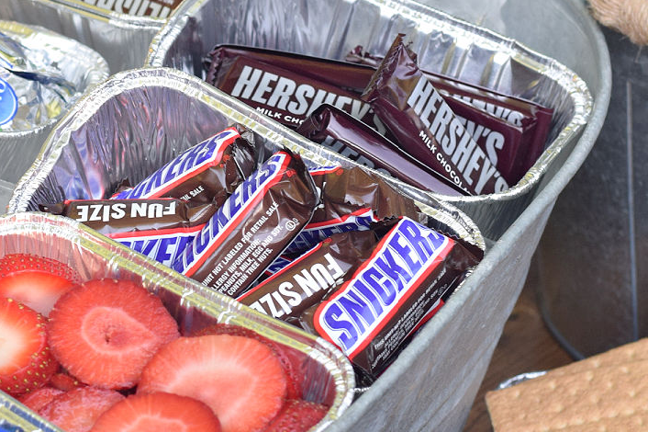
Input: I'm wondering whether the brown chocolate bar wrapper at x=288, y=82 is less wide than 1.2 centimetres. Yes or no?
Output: no
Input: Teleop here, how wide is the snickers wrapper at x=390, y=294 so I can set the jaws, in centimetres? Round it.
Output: about 3 centimetres
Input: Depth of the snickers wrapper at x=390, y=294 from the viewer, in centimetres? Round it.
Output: about 68 centimetres
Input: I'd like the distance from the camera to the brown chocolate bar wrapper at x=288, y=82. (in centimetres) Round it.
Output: about 79 centimetres
